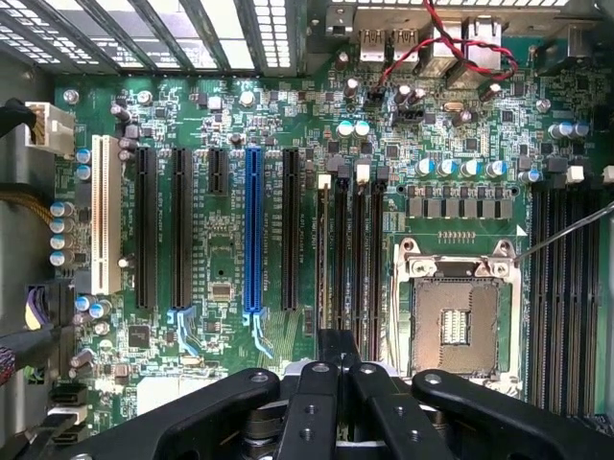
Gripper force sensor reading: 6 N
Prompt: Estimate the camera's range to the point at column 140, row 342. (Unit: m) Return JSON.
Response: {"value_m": 0.217}

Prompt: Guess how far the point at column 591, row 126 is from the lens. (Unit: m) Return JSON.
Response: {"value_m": 0.218}

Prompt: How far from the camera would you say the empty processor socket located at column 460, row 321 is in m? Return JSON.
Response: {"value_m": 0.218}

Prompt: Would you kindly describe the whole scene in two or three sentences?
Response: A computer motherboard sits inside a metal case, viewed from above, with expansion slots, memory slots and a processor socket. A black gripper reaches in from the bottom of the view. Some cables are visible along the left side and near the top.

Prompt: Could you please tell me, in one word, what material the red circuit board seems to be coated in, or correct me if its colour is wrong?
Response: Green

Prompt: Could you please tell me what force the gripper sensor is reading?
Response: 6 N

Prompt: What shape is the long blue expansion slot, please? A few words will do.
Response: A long, thin rectangle

